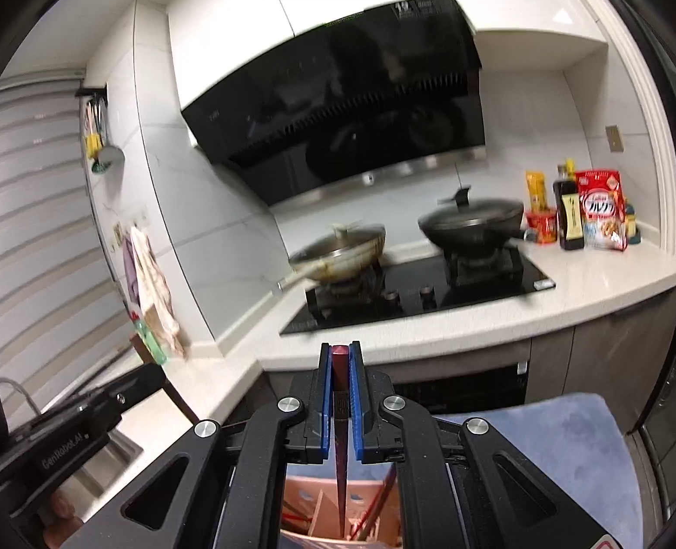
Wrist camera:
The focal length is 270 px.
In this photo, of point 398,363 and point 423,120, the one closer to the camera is point 398,363.
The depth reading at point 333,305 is 82.3 cm.
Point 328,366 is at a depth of 10.5 cm.
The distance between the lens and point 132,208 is 65.0 cm.
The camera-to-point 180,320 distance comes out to 74.1 cm.
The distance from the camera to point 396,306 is 69.2 cm.
